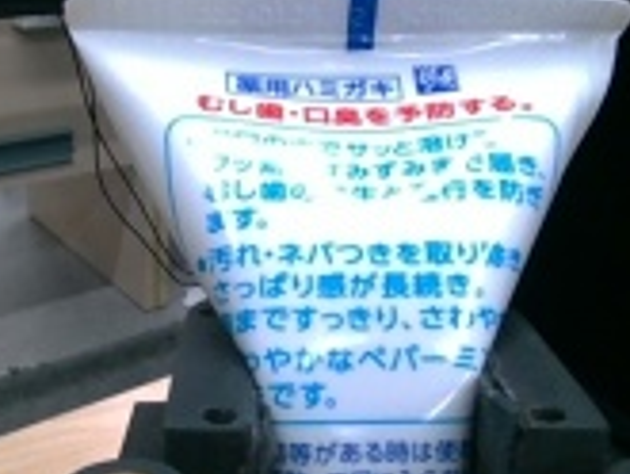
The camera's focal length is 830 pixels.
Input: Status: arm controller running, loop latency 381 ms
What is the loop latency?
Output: 381 ms
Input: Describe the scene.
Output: A white tube with blue and red Japanese printing fills most of the view, with dark gripper jaws on either side of its lower part. Behind it are a grey surface, thin dark wires and a light wood-coloured piece on the left, while the right side is very dark.
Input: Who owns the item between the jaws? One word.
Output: Unknown
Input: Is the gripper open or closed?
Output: Partly open, around the tube
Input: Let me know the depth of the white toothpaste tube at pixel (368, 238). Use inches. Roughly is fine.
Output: About 3 in.
